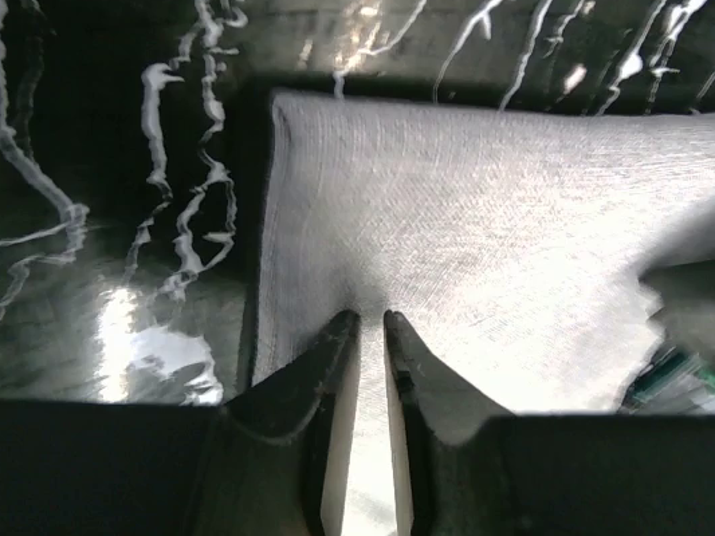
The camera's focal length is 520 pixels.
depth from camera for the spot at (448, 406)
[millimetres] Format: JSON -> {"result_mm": 78}
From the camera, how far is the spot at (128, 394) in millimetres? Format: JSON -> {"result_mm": 130}
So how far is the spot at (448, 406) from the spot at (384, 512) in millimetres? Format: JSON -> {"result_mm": 215}
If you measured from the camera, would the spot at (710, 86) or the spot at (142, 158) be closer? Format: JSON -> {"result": "spot at (142, 158)"}
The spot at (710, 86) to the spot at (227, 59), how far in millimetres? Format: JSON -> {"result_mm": 158}
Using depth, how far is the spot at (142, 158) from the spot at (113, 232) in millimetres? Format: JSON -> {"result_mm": 16}
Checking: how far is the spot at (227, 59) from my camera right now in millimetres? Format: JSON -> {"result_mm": 86}
